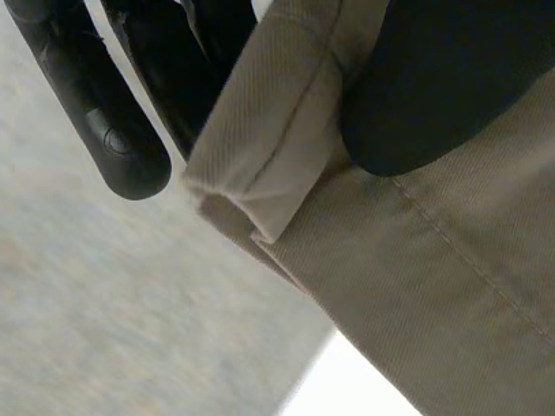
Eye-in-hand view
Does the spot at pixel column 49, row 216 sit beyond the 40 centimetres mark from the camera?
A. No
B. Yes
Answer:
B
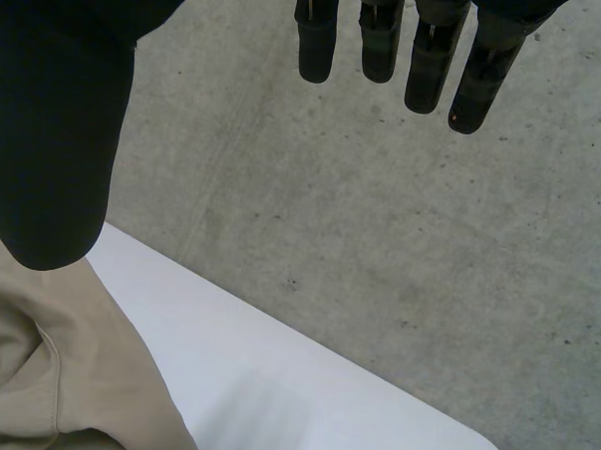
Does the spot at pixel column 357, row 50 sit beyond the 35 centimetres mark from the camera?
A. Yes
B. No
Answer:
A
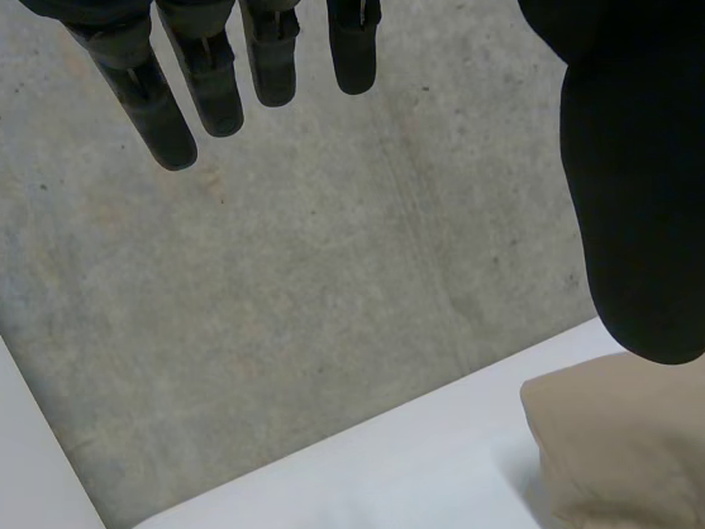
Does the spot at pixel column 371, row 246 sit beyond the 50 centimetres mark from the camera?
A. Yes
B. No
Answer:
A
